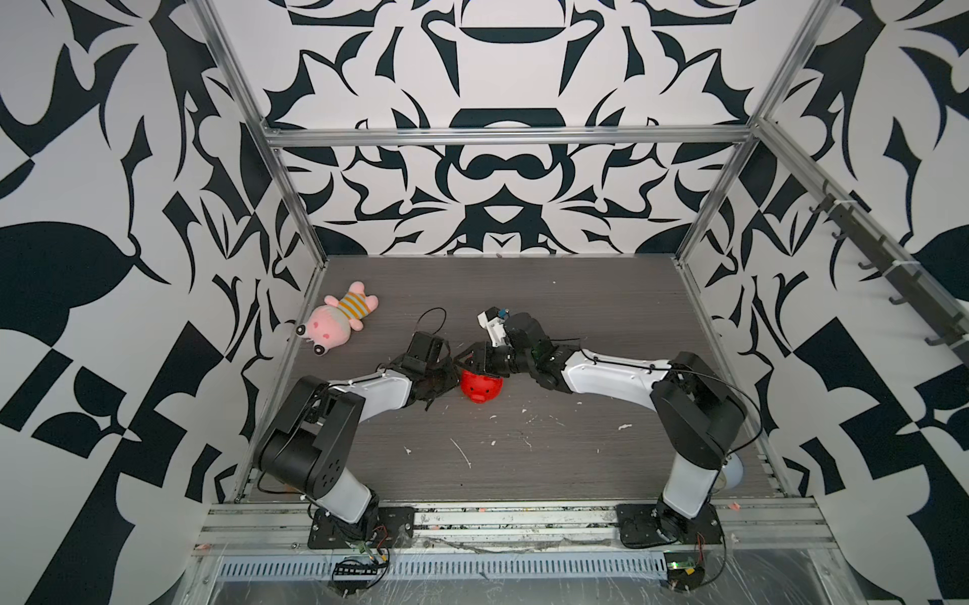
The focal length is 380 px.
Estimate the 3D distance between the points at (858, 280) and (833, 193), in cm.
16.6
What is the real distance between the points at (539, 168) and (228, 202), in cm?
74.7
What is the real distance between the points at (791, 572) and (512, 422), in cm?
57.8
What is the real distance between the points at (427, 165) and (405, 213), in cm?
18.4
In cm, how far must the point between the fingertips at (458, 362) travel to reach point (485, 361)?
11.0
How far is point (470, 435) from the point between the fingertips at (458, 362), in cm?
17.8
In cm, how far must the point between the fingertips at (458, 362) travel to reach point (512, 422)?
19.8
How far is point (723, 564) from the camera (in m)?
0.71
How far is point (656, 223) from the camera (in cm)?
118.9
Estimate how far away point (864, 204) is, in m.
0.68
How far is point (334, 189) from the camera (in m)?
1.08
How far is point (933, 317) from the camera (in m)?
0.56
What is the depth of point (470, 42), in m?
0.80
